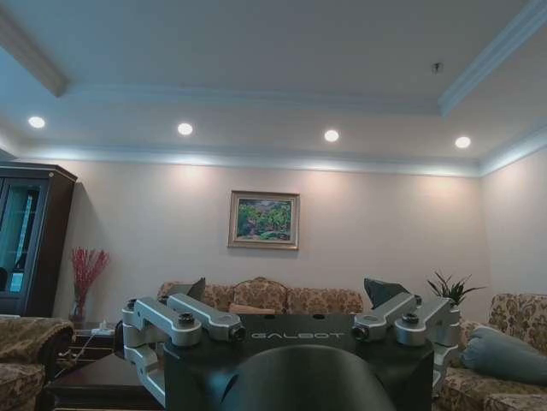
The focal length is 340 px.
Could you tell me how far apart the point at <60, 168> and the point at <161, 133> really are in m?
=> 1.09m
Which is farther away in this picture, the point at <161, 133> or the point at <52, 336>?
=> The point at <161, 133>
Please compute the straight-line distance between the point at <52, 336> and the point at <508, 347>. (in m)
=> 2.70m
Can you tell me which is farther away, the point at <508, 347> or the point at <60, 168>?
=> The point at <60, 168>
